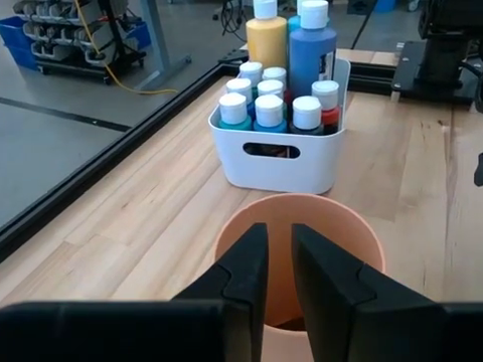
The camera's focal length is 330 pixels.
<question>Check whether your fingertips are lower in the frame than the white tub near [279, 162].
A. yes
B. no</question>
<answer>A.</answer>
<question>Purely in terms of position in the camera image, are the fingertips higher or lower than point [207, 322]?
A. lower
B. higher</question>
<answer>B.</answer>
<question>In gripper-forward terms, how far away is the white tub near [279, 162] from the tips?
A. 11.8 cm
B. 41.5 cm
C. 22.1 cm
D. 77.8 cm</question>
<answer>C.</answer>
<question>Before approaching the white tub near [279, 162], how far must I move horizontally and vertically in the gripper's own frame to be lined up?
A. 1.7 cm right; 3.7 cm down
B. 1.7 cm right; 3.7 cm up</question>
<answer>A.</answer>
